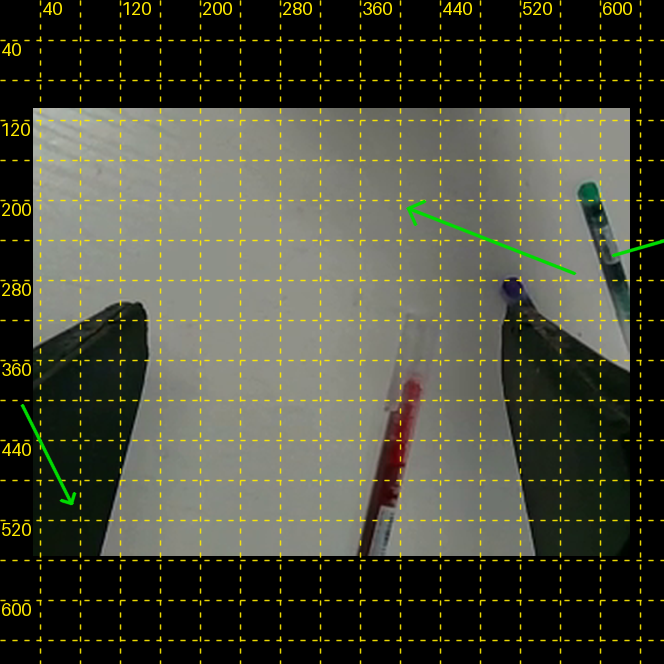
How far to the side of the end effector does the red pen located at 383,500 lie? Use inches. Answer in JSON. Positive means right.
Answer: {"right_in": 0.8}
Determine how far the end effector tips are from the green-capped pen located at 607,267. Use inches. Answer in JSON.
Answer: {"estimate_in": 13.8}
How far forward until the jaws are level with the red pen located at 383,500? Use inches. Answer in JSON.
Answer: {"estimate_in": 1.2}
